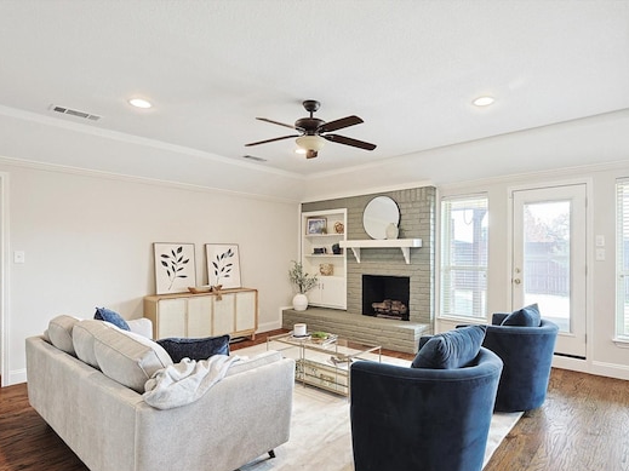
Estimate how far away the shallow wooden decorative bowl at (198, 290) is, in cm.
531.4
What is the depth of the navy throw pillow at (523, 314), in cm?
324.2
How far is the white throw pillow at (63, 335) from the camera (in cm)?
257.8
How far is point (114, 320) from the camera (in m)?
2.779
